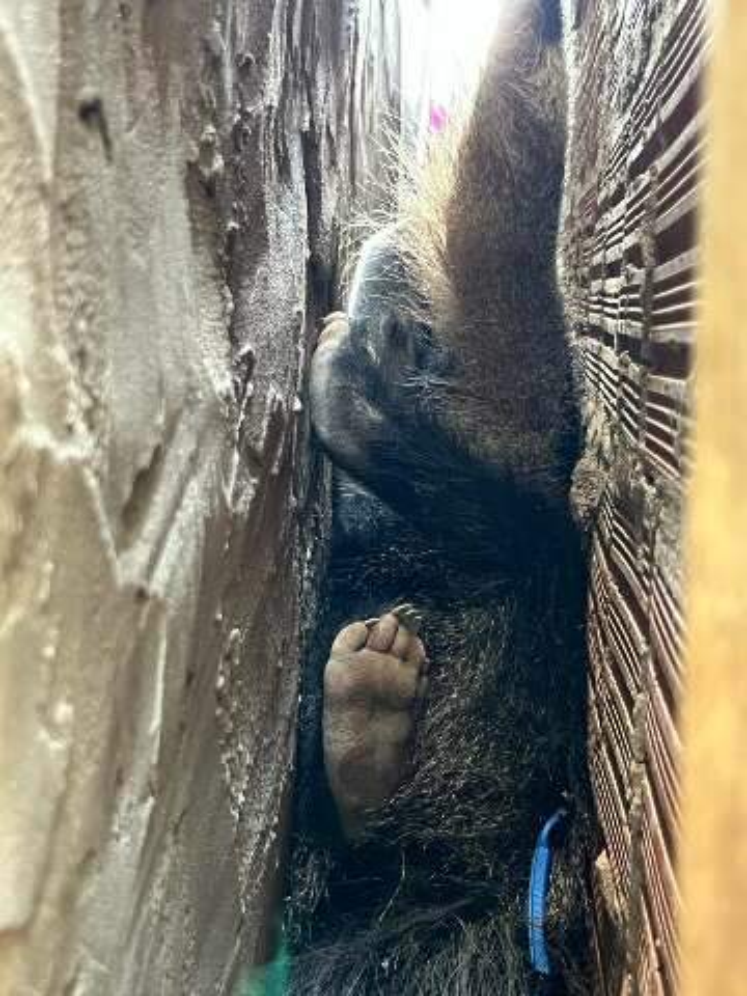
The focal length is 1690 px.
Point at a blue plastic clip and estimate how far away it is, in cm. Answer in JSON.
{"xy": [542, 895], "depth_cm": 75.5}
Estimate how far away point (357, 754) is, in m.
0.782
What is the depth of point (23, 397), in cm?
48.7
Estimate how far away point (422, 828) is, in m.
0.799
